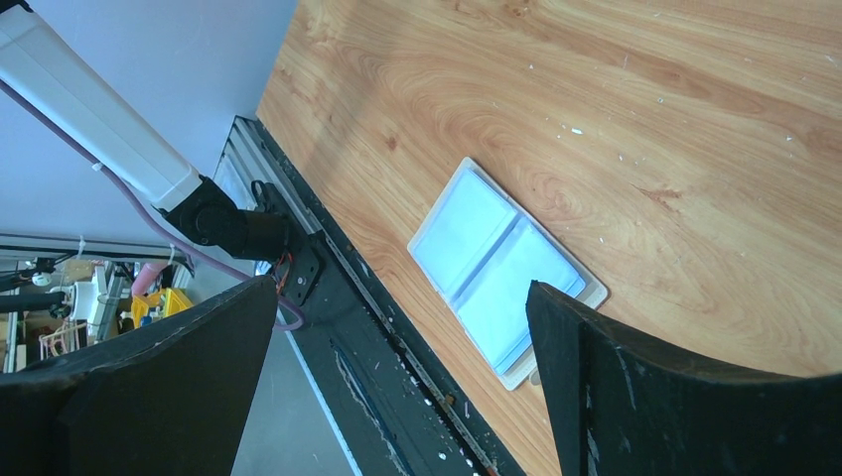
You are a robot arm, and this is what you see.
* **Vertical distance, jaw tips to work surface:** 6.9 inches
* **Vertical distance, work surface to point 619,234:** 0.0 inches
